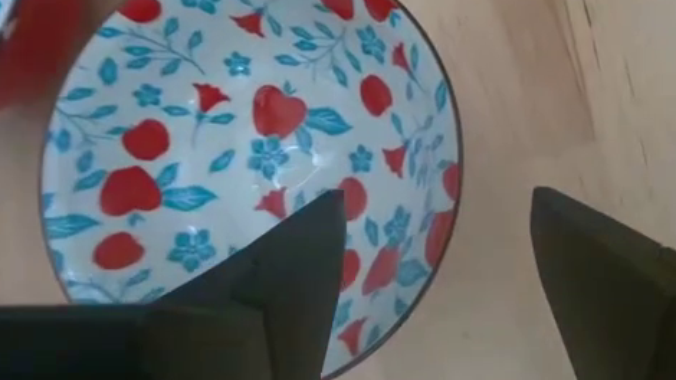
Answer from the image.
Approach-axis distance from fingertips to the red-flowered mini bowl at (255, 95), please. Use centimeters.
That'd be 6.6 centimeters.

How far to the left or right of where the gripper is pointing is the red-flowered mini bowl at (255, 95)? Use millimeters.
I'd say 62 millimeters left.

